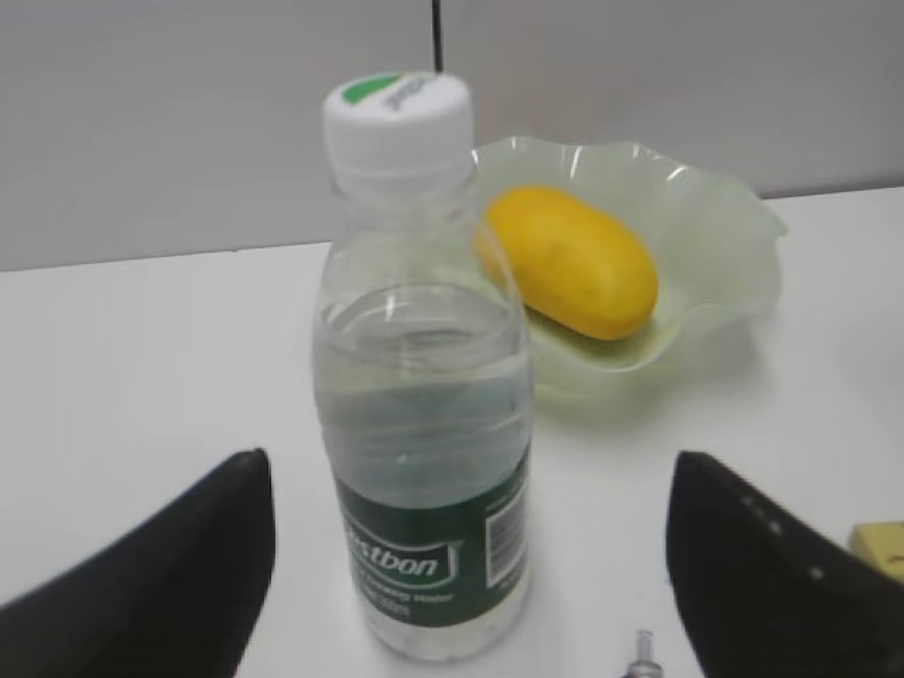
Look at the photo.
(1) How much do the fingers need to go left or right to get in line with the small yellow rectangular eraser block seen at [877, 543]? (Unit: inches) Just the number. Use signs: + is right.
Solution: +5.6
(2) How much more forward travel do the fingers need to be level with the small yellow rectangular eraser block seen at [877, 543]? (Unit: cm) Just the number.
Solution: 9.6
